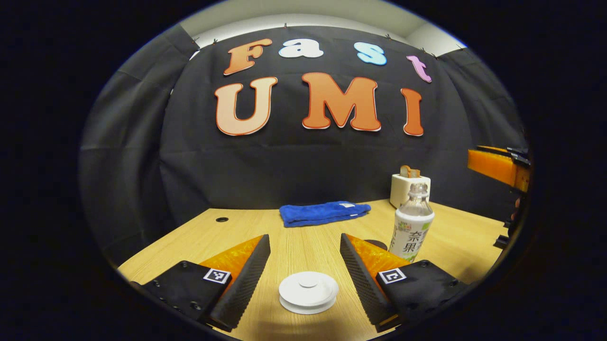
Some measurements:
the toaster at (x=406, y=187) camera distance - 47 cm
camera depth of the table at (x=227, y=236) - 40 cm
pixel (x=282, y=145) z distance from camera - 61 cm
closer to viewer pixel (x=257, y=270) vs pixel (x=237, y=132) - Pixel (x=257, y=270)
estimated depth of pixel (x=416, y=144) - 59 cm
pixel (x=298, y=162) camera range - 63 cm
